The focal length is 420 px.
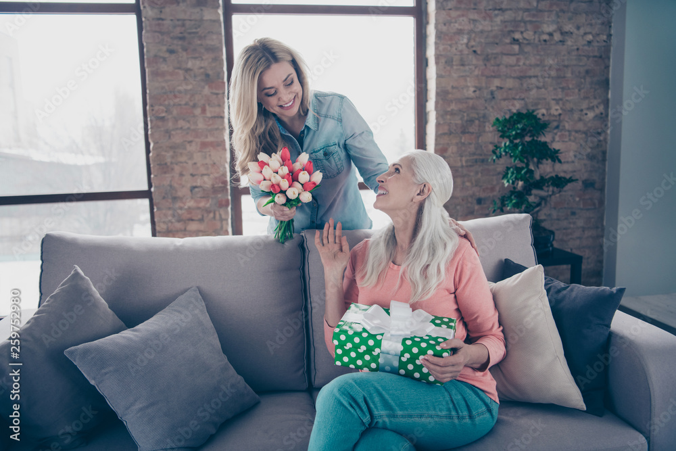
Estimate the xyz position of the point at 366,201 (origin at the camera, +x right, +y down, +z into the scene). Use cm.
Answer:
(23, -20, 348)

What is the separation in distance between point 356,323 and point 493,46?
108 inches

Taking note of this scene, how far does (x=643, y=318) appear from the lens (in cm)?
301

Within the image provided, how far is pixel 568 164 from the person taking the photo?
10.9 feet

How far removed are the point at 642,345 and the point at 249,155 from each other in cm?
150

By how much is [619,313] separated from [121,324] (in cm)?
172

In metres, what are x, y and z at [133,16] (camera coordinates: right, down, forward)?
(-1.45, -1.48, 2.99)

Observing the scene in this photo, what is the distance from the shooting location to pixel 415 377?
119 centimetres

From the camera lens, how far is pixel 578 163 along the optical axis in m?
3.34

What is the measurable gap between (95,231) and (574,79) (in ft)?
12.5

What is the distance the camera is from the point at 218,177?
9.95 feet

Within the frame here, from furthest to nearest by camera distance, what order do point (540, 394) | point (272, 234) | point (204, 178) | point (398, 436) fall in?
point (204, 178), point (272, 234), point (540, 394), point (398, 436)

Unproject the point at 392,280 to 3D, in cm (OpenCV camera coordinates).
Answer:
(18, 18, 138)

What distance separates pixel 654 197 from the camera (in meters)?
3.29

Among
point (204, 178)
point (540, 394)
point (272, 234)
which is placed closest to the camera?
point (540, 394)

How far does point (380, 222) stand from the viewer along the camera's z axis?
3.51m

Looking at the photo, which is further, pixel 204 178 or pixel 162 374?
pixel 204 178

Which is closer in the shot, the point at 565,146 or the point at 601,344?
the point at 601,344

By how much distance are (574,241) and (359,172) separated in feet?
7.95

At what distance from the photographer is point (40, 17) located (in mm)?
2920

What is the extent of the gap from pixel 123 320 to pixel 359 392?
875 mm

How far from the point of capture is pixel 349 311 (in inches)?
50.6

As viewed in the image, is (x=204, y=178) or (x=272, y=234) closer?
(x=272, y=234)
